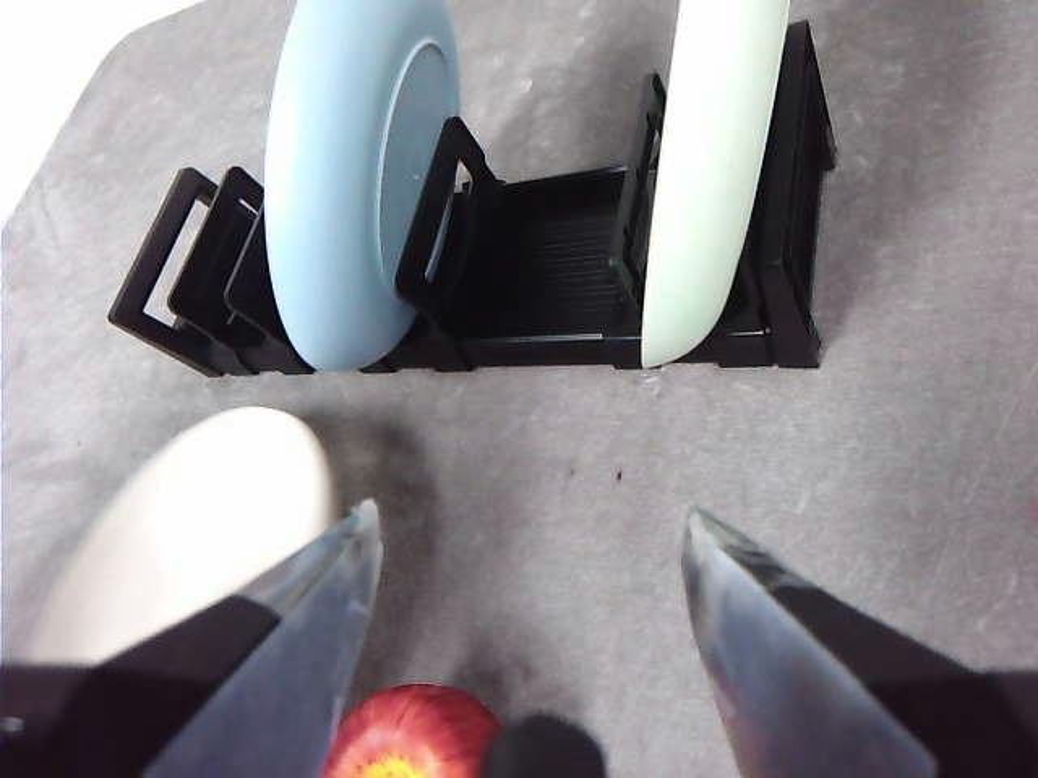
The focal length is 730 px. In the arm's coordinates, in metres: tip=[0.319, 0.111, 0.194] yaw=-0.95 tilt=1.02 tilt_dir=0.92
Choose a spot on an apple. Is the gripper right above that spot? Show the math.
Apple: pixel (414, 733)
Going straight down, the gripper lands at: (737, 705)
Gap right in the picture ≈ -0.101 m
Gap up in the picture ≈ -0.012 m
Picture right, in the arm's axes = (cos(yaw), sin(yaw)) = (cos(-0.95), sin(-0.95)) = (0.582, -0.813)
Picture up, in the arm's axes = (-sin(yaw), cos(yaw)) = (0.813, 0.582)
Move = gap right × picture right + gap up × picture up = -0.101 × (0.582, -0.813) + (-0.012) × (0.813, 0.582) = (-0.069, 0.075) m
Target = tip + move = (0.319, 0.111) + (-0.069, 0.075) = (0.250, 0.186) m
Distance to move = √((-0.069)² + 0.075²) = 0.102 m
Lined up (within 0.02 m)? 0.102 ≥ 0.02, so no
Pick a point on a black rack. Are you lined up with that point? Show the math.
Black rack: pixel (537, 243)
Going straight down, the gripper lands at: (737, 705)
Gap right in the picture ≈ -0.072 m
Gap up in the picture ≈ 0.245 m
Picture right, in the arm's axes = (cos(yaw), sin(yaw)) = (cos(-0.95), sin(-0.95)) = (0.582, -0.813)
Picture up, in the arm's axes = (-sin(yaw), cos(yaw)) = (0.813, 0.582)
Move = gap right × picture right + gap up × picture up = -0.072 × (0.582, -0.813) + 0.245 × (0.813, 0.582) = (0.157, 0.201) m
Target = tip + move = (0.319, 0.111) + (0.157, 0.201) = (0.476, 0.312) m
Distance to move = √(0.157² + 0.201²) = 0.255 m
Lined up (within 0.02 m)? 0.255 ≥ 0.02, so no
